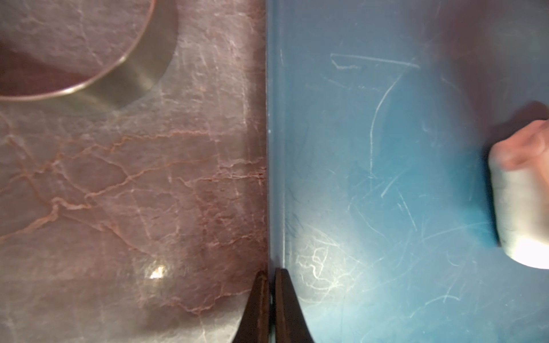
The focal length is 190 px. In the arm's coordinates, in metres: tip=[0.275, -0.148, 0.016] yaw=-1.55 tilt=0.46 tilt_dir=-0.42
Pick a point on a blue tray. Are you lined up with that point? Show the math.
Blue tray: pixel (397, 80)
Going straight down, the gripper lands at: (271, 274)
Gap right in the image: about 0.067 m
Gap up in the image: about 0.094 m
Image right, in the arm's axes = (cos(yaw), sin(yaw)) = (cos(-1.55), sin(-1.55)) = (0.021, -1.000)
Image up, in the arm's axes = (-sin(yaw), cos(yaw)) = (1.000, 0.021)
Move = gap right * image right + gap up * image up = 0.067 * (0.021, -1.000) + 0.094 * (1.000, 0.021) = (0.095, -0.065) m
New position = tip + move = (0.275, -0.148) + (0.095, -0.065) = (0.370, -0.213) m
Length of the move = sqrt(0.095^2 + (-0.065)^2) = 0.115 m
Lined up (within 0.02 m)? 0.115 >= 0.02, so no
